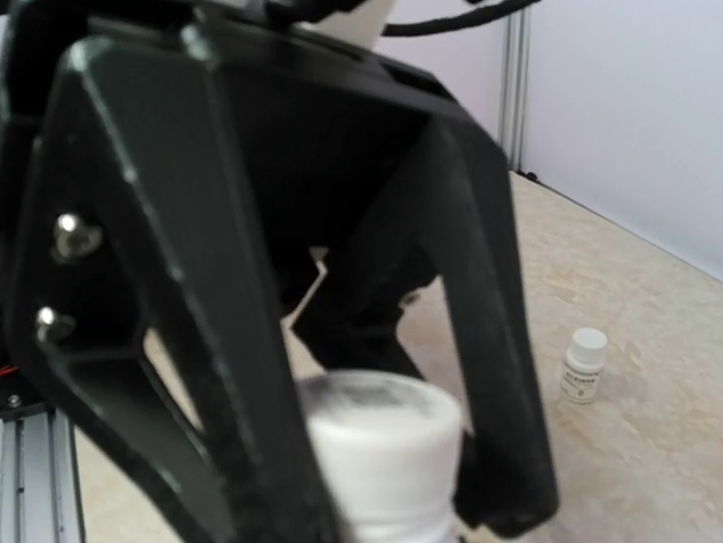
<question>Distance, pixel [211, 142] to pixel [564, 288] (centimeters)? No need to be exact.</question>
<answer>About 61 cm.</answer>
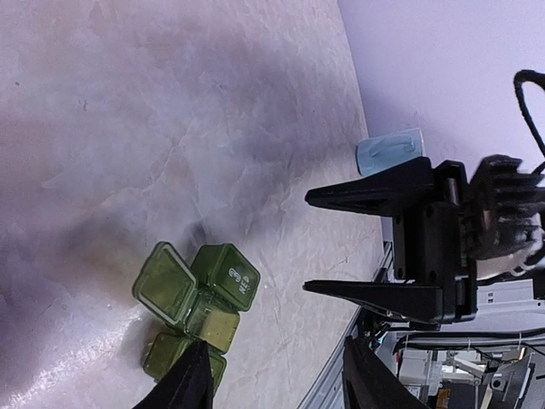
<question>Distance, pixel [446, 209] to pixel [394, 193] (centimeters)? No need to be exact.</question>
<answer>About 3 cm.</answer>
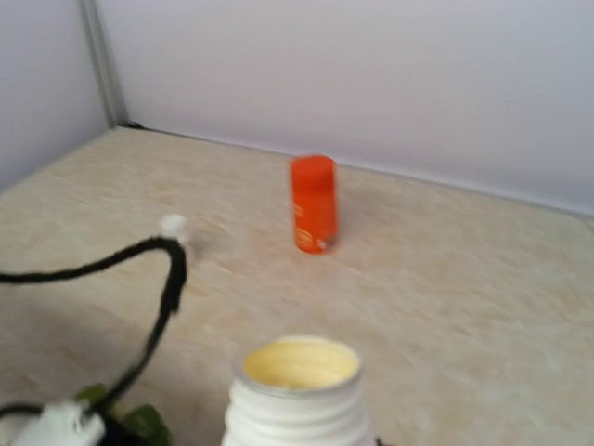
<question>Distance, pixel [402, 232] to pixel [518, 251] (centimeters)? No need to be exact.</question>
<answer>About 14 cm.</answer>
